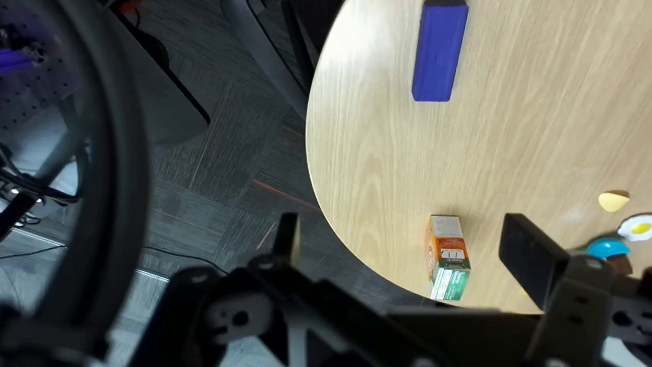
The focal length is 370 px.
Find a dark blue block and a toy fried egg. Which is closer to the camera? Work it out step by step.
Dark blue block: pixel (439, 56), depth ≈ 47.9 cm
Toy fried egg: pixel (636, 228), depth ≈ 67.3 cm
Comparison: 47.9 < 67.3
Closer: dark blue block
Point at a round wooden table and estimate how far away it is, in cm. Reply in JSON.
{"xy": [367, 153], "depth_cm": 60.7}
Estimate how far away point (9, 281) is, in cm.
227.3
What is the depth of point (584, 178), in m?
0.62
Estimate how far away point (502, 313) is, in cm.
9.5
